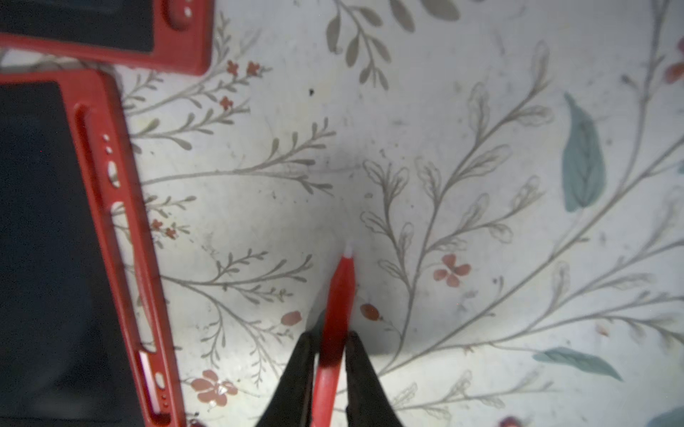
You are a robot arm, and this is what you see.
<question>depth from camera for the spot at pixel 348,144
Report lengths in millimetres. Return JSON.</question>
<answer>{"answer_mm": 79}</answer>
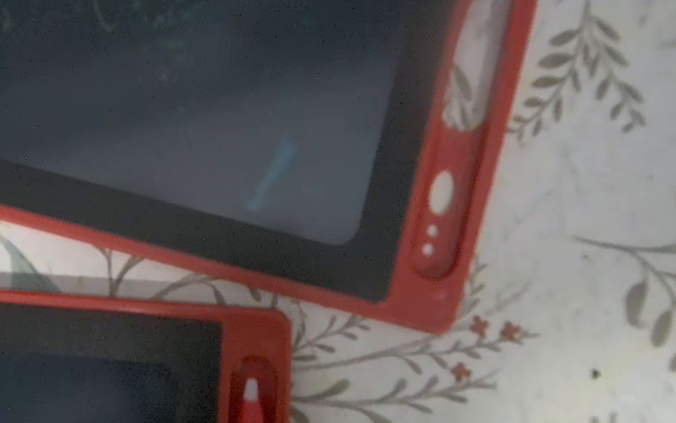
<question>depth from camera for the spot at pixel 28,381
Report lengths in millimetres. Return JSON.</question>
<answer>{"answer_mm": 82}</answer>
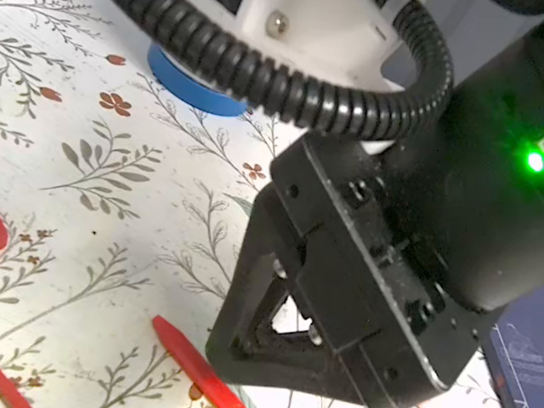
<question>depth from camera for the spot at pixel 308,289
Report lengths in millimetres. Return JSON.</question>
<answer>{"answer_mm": 134}</answer>
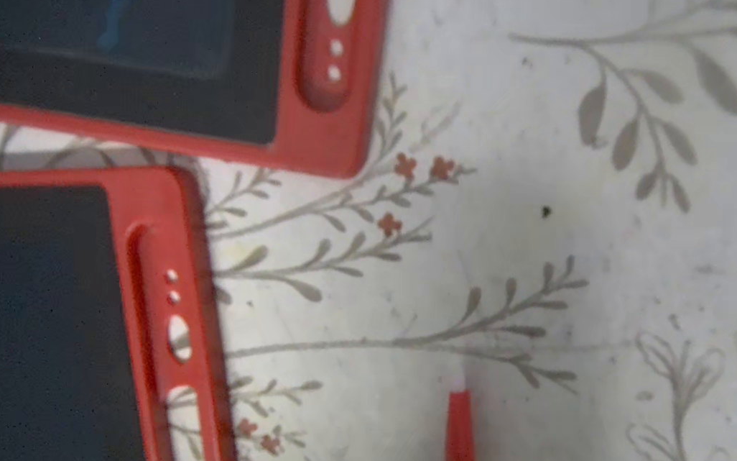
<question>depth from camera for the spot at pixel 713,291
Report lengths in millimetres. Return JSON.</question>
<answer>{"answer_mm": 73}</answer>
